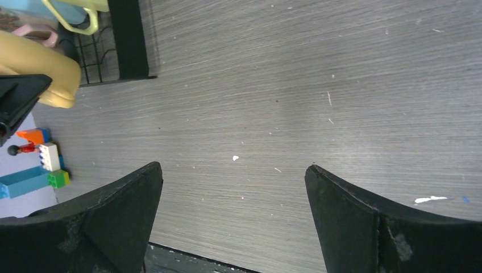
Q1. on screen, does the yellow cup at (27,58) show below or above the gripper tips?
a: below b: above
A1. b: above

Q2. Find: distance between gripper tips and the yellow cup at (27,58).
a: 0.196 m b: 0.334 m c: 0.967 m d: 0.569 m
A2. b: 0.334 m

